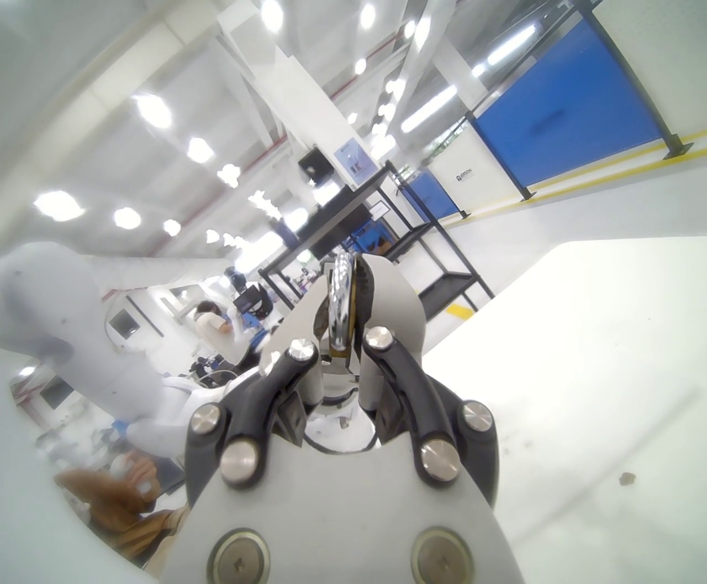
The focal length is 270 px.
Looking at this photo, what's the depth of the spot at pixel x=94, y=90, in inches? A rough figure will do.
Roughly 107 inches.
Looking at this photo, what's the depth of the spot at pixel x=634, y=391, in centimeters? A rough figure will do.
The depth is 26 centimeters.
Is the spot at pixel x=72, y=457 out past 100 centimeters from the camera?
Yes.
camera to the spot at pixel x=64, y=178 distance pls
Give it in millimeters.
Looks like 3306 millimeters.
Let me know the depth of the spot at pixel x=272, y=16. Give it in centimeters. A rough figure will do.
About 309 centimeters.
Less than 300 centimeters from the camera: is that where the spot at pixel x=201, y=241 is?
No.
